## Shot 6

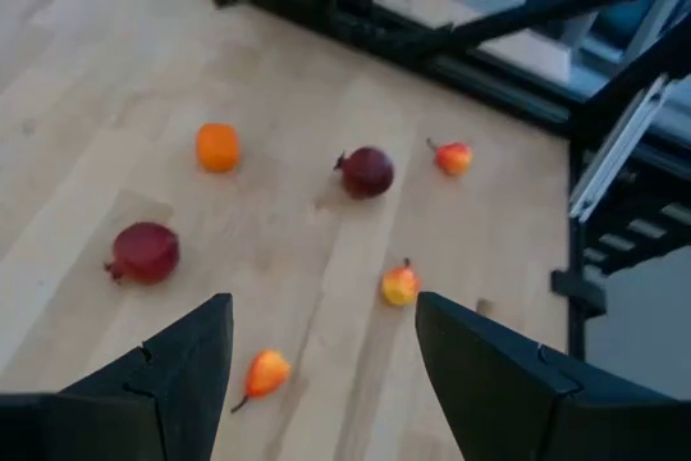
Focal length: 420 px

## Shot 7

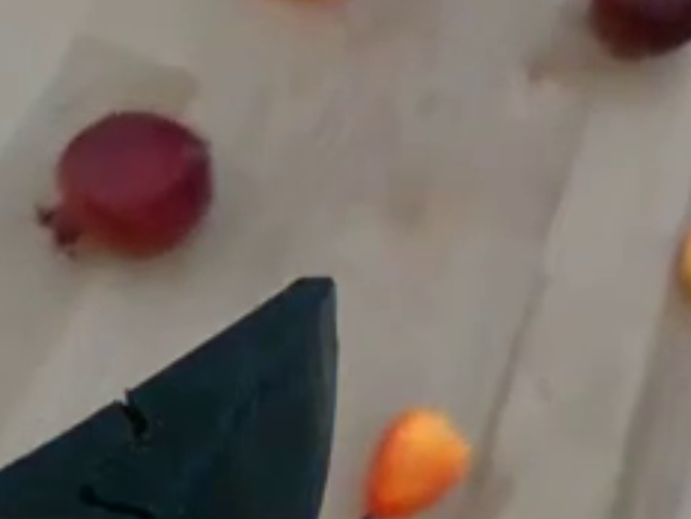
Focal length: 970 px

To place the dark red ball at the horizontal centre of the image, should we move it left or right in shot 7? right
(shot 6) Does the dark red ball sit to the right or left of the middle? left
